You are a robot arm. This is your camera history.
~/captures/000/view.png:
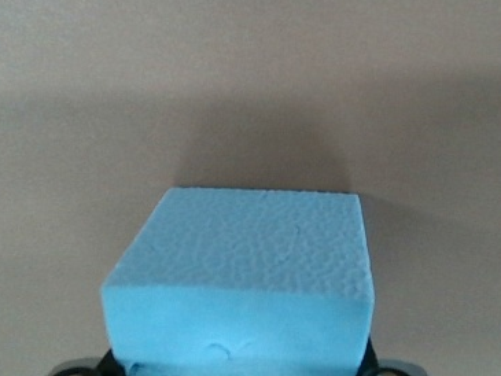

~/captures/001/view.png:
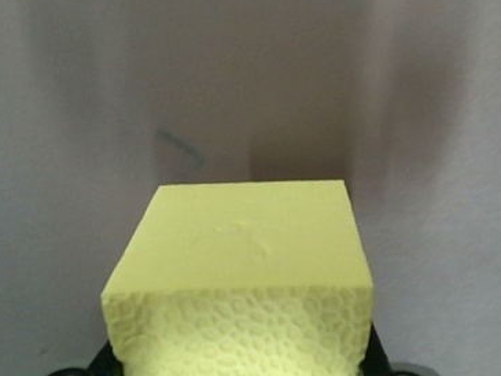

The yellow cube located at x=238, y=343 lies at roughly 12.1 centimeters from the camera.
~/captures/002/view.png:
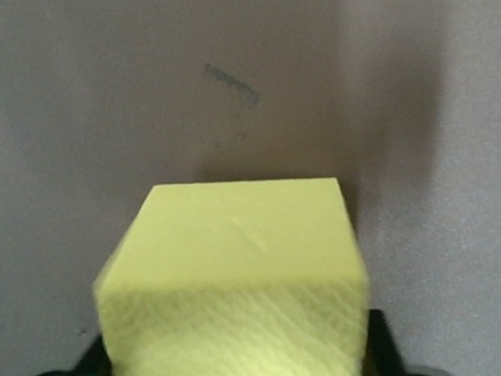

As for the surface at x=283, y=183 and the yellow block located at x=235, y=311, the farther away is the surface at x=283, y=183.
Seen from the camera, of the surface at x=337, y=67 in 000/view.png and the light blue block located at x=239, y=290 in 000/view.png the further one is the surface at x=337, y=67 in 000/view.png.
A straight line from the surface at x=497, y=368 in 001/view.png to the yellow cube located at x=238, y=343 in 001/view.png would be 12.2 centimeters long.
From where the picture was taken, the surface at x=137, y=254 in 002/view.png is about 13.2 centimeters away.
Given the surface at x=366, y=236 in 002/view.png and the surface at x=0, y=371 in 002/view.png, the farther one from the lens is the surface at x=0, y=371 in 002/view.png.
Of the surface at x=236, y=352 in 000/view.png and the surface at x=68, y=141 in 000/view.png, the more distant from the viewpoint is the surface at x=68, y=141 in 000/view.png.
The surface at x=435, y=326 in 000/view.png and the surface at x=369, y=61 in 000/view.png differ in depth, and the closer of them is the surface at x=369, y=61 in 000/view.png.
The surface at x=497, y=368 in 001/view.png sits 19.3 centimeters from the camera.
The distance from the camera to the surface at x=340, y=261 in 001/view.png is 12.3 centimeters.
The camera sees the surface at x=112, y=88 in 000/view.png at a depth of 16.3 centimeters.
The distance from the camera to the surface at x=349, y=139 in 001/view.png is 17.6 centimeters.
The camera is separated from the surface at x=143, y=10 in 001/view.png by 17.7 centimeters.
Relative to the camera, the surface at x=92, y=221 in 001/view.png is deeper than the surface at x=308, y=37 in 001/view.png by 4.4 centimeters.
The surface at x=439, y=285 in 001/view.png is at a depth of 18.7 centimeters.
